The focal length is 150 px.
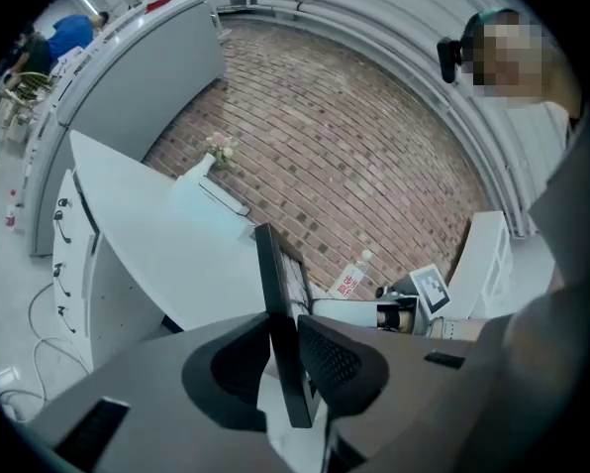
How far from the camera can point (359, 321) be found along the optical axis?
0.143 meters

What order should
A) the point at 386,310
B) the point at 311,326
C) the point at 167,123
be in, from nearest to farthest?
the point at 311,326 < the point at 386,310 < the point at 167,123

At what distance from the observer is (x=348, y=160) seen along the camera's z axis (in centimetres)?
75.1

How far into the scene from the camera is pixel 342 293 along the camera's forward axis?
0.432m

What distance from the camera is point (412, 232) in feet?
2.624

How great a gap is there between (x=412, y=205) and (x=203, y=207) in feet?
3.614

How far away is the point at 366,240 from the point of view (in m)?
0.772

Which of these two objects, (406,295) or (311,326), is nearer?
(311,326)

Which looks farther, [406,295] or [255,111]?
[255,111]

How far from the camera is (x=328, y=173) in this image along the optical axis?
744 mm

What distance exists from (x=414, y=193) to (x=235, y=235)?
1.046 meters

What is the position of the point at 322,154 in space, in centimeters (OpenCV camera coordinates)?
(14.9, -44.2, 73.8)

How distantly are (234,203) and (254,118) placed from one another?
1.861 ft

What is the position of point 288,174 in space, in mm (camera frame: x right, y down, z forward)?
(-31, -319, 727)

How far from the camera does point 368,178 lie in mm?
764

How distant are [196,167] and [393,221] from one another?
3.519ft

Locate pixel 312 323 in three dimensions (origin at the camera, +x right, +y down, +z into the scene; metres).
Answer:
(0.012, 0.059, 0.092)

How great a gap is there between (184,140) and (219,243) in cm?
81.8

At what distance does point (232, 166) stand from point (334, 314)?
0.804 meters

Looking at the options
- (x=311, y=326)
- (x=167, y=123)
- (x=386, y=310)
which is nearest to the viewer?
(x=311, y=326)

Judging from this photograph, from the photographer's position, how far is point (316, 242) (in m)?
0.748

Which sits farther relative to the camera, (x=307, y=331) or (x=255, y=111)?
(x=255, y=111)

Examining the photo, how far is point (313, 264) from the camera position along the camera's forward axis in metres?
0.749
